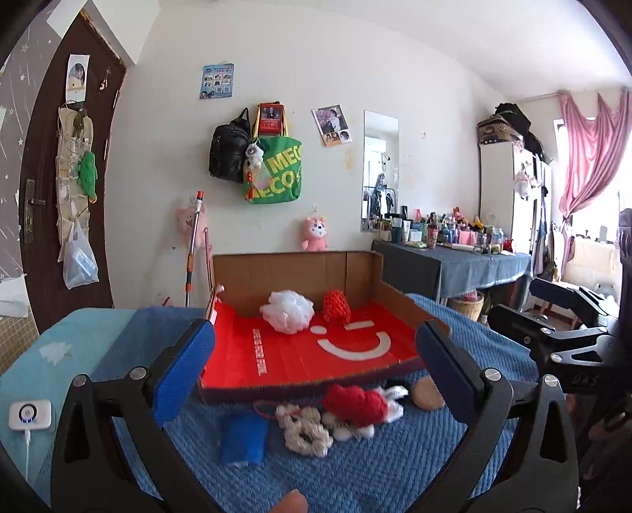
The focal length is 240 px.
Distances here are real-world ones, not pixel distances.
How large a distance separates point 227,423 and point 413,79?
2308 mm

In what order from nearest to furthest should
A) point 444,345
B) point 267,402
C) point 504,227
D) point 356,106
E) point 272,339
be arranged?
point 444,345 → point 267,402 → point 272,339 → point 356,106 → point 504,227

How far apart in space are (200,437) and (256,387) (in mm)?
92

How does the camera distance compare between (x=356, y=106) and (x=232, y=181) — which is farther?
(x=356, y=106)

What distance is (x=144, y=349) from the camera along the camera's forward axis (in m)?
0.315

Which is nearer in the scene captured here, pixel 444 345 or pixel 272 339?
pixel 444 345

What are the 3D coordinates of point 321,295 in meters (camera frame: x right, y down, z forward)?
(0.018, 0.094, 0.527)

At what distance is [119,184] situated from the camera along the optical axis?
1.128m

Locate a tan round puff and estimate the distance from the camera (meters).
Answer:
[427,393], 0.252 meters

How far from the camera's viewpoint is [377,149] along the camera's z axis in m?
1.563

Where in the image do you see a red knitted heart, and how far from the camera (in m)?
(356,405), 0.219 m

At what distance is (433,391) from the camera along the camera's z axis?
0.833ft

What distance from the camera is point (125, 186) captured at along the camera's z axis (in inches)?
45.05

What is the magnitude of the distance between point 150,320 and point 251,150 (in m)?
1.001

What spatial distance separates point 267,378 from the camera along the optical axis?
0.991 ft

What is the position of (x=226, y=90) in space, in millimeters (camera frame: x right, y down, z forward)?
(-547, -1008, 1212)

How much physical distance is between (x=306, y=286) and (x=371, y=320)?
6.21 inches

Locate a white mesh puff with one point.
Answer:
(287, 311)

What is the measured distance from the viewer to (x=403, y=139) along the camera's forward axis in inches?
63.27

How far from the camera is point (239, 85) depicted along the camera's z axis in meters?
1.227

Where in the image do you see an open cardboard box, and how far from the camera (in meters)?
(300, 355), 0.364 meters
